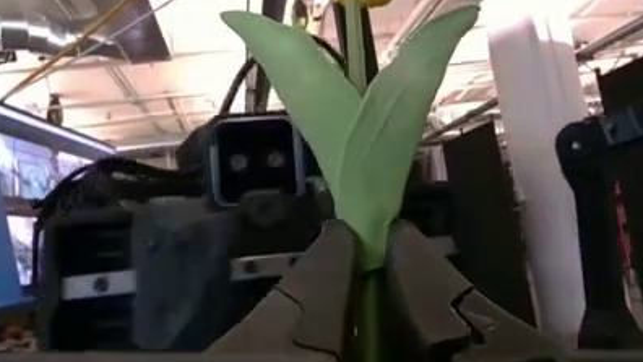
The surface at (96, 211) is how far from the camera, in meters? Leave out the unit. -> 0.21
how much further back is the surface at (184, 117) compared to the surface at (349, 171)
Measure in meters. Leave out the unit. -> 5.04
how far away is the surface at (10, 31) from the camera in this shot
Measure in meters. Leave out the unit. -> 3.26
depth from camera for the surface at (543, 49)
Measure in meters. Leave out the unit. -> 3.96
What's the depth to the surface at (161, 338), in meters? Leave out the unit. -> 0.18
